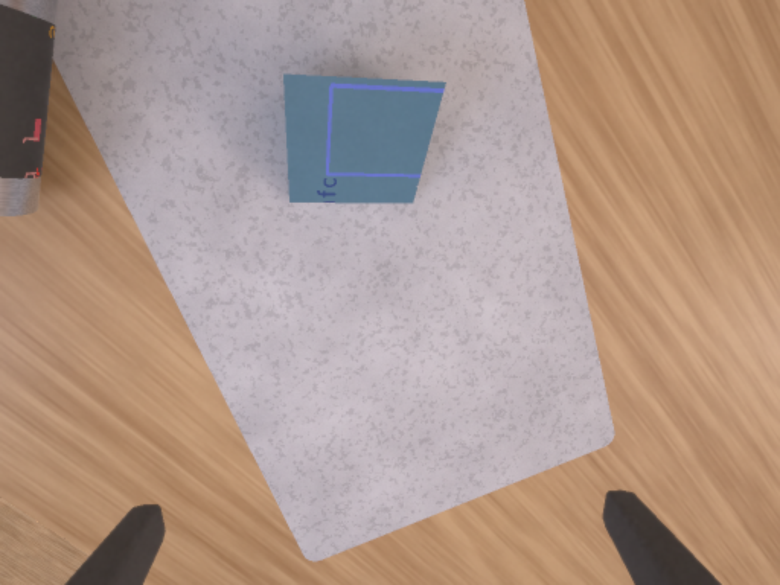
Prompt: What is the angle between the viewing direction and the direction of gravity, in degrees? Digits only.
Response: 20

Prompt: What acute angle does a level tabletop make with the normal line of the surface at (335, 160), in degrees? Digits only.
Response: 46

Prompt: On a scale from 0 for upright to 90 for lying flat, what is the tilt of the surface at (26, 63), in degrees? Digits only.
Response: 21

